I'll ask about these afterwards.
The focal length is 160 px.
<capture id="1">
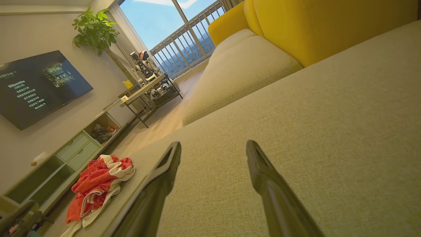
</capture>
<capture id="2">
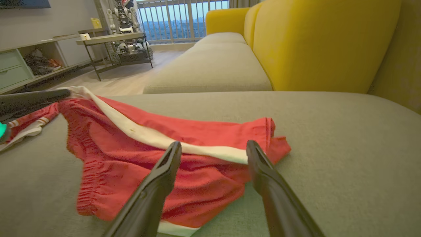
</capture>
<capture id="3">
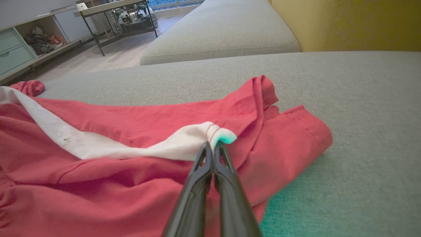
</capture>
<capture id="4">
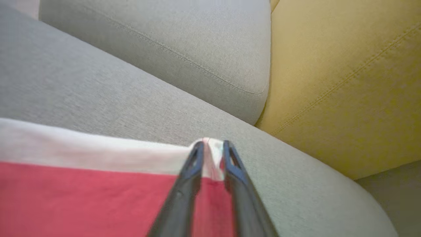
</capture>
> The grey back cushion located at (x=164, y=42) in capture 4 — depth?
about 1.2 ft
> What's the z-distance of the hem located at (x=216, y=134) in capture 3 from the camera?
about 0.3 ft
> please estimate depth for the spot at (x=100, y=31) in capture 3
about 8.1 ft
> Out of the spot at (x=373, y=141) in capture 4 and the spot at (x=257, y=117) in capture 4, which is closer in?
the spot at (x=373, y=141) in capture 4
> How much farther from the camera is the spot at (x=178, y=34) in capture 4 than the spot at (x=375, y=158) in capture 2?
0.5 ft
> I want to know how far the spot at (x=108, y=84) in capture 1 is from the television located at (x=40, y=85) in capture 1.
about 3.5 ft
